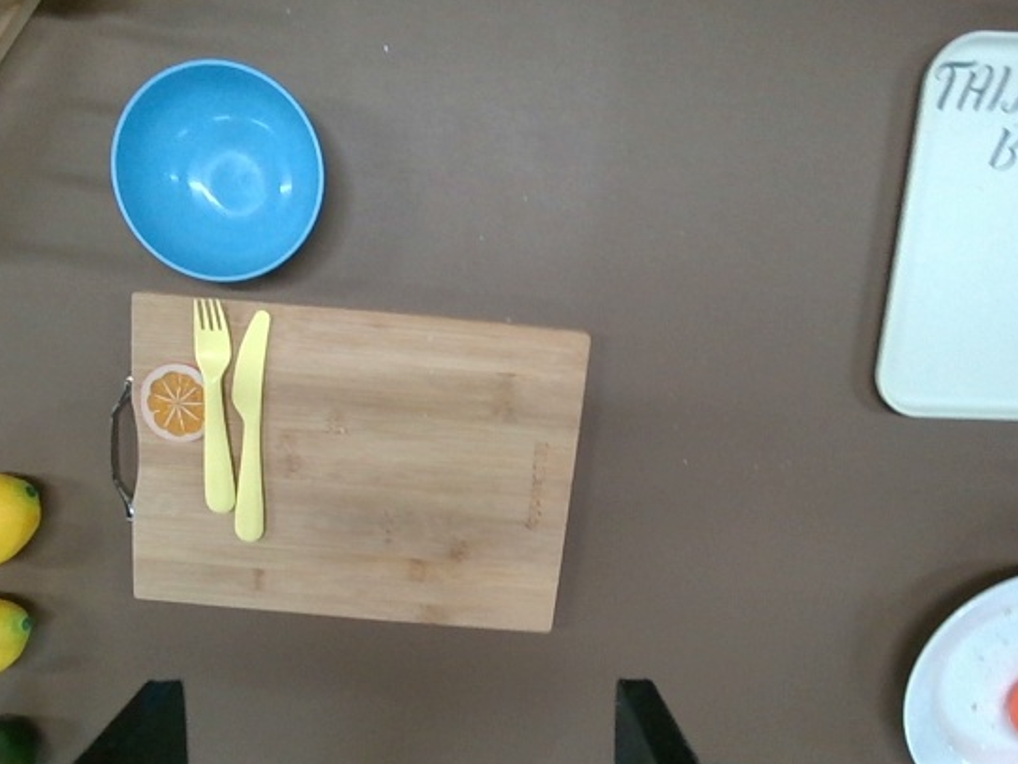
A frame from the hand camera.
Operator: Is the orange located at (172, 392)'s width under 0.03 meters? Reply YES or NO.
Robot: NO.
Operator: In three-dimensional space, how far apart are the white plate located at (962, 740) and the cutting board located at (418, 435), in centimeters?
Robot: Approx. 52.3 centimeters.
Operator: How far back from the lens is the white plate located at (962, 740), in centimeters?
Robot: Approx. 60.4 centimeters.
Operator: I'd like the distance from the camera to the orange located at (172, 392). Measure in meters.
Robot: Approx. 0.527 meters.
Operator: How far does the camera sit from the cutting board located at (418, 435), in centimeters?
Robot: Approx. 54.0 centimeters.
